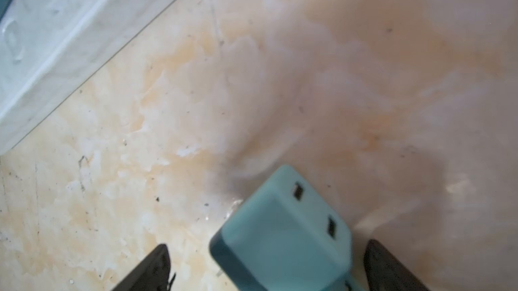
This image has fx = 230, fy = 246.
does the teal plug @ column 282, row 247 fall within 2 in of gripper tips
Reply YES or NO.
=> YES
